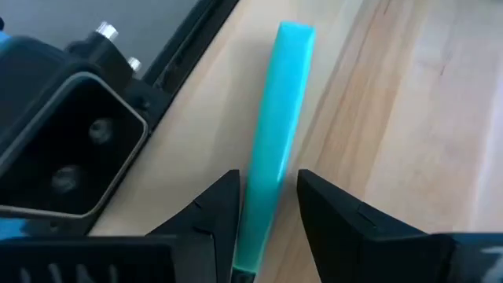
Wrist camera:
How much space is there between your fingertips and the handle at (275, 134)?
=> The handle at (275, 134) is 0.022 metres away.
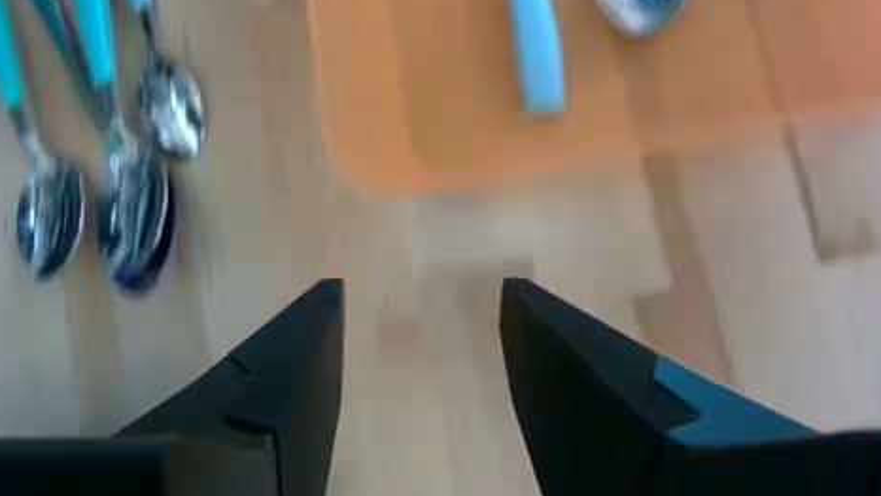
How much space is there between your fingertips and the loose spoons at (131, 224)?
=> The loose spoons at (131, 224) is 0.174 metres away.
